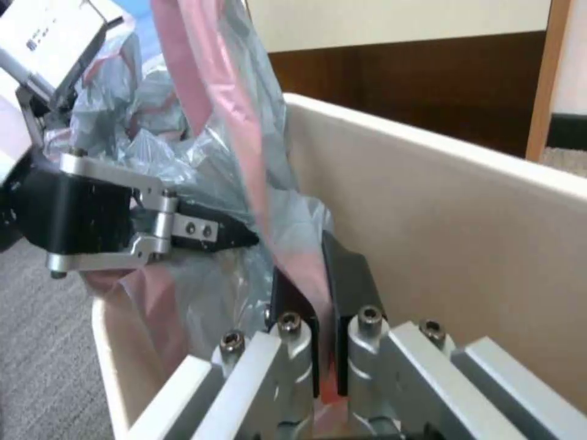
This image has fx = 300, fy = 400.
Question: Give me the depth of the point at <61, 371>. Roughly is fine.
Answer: ~57 centimeters

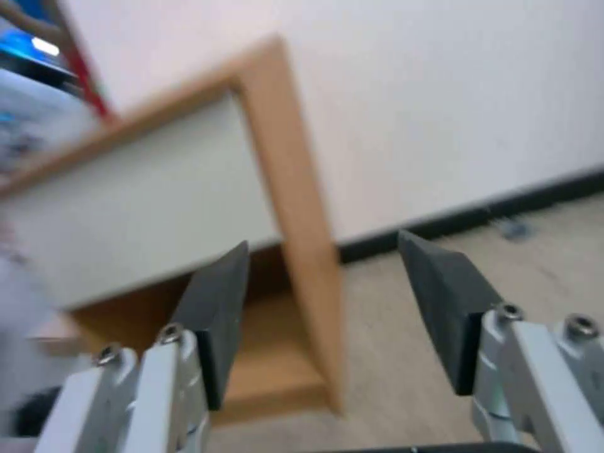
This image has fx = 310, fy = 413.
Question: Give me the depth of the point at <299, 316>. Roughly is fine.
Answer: ~63 centimeters

